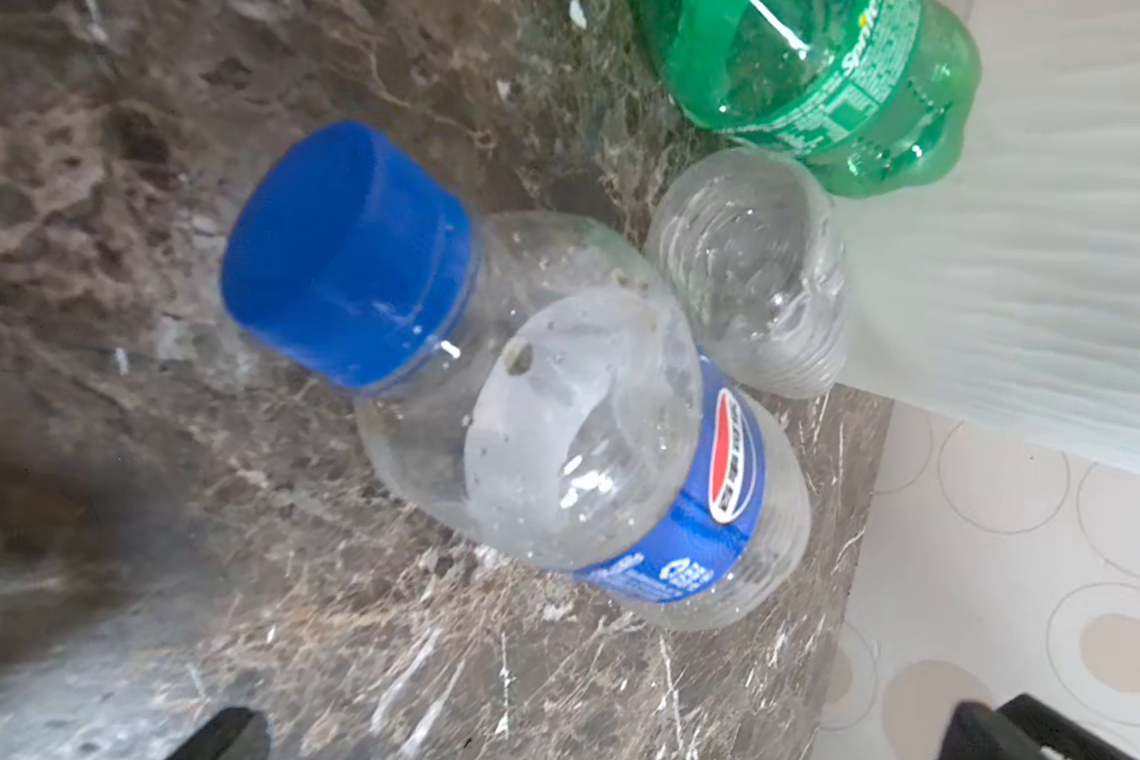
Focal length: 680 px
Suppose the frame gets spun around a half turn. Would the blue cap at [346, 262] then be to the right or left of the blue label at [689, 551]?
Answer:
right
If you sort the blue label at [689, 551] and the blue cap at [346, 262] by negative x ascending, which is at index 0, the blue cap at [346, 262] or the blue label at [689, 551]?
Answer:
the blue label
Pulling a blind down over this picture from the top, which disappears first: the blue cap at [346, 262] or the green Sprite bottle at [803, 47]?
Answer:
the green Sprite bottle
